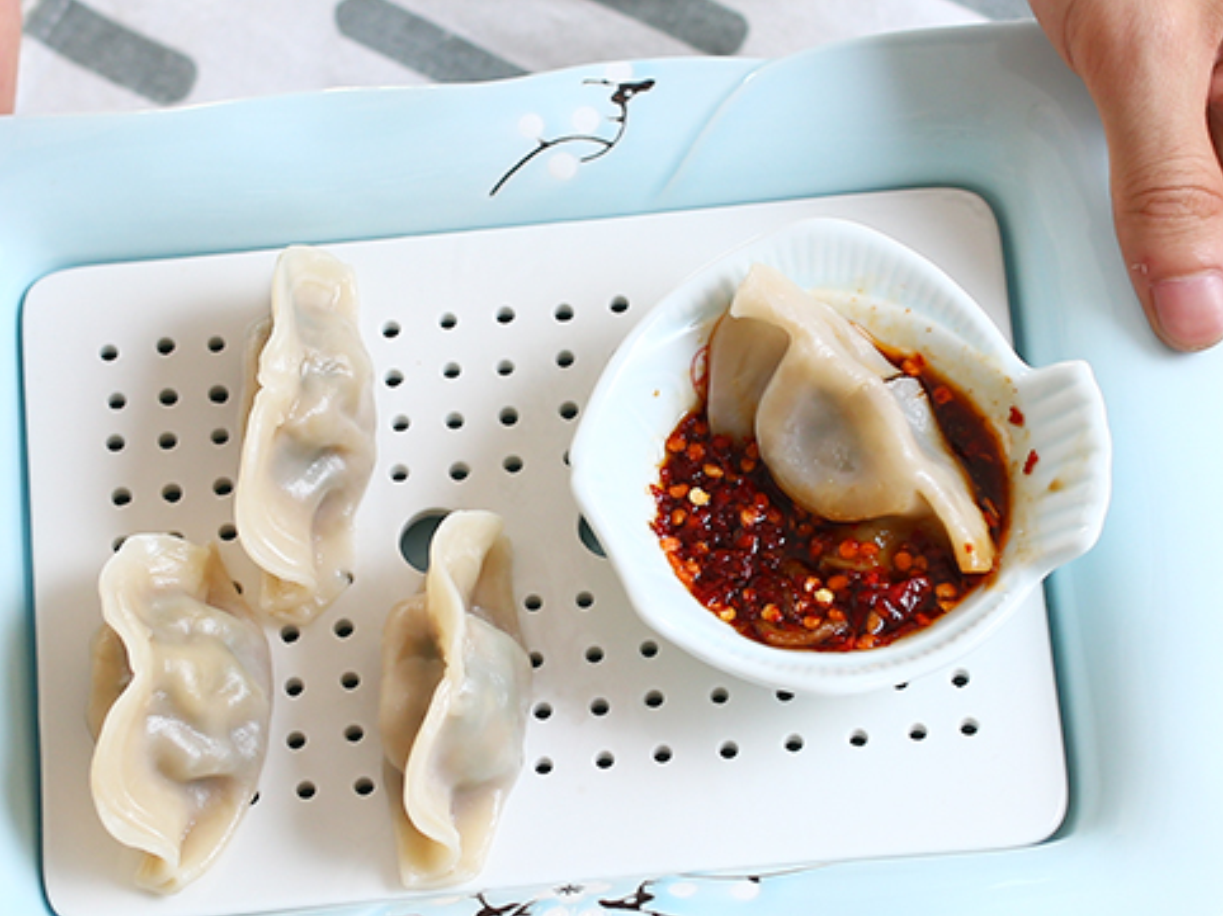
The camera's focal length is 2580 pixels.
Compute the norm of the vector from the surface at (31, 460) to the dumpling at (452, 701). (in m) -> 0.117 m
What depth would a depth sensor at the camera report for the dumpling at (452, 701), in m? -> 0.534 m
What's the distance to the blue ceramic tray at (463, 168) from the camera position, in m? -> 0.584 m
